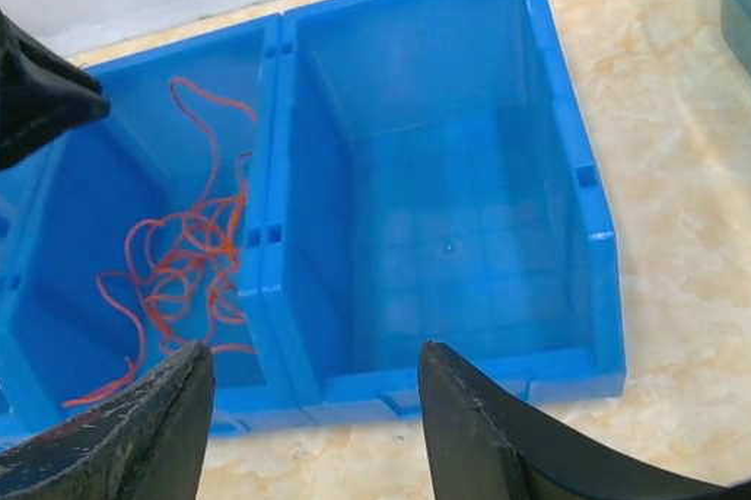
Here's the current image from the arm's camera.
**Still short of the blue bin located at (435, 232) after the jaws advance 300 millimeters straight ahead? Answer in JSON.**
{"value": false}

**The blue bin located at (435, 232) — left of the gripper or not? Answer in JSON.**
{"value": false}

